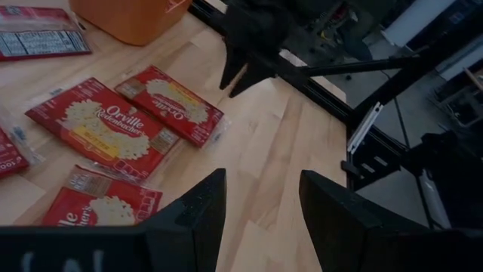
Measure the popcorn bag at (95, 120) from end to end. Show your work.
Real span ≈ 16.6 cm
Opposite edges: (55, 92), (158, 165)
Span in pixels = √((158 - 55)² + (165 - 92)²) = 126 px
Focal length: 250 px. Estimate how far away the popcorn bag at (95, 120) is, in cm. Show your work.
Distance = focal length · real span / span in pixels = 250 · 16.6 / 126 = 32.9 cm
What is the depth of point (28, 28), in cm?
35.4
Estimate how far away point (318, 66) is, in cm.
65.5
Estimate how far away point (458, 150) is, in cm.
68.3
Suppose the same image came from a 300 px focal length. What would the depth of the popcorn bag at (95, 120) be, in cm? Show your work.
Distance = focal length · real span / span in pixels = 300 · 16.6 / 126 = 39.5 cm
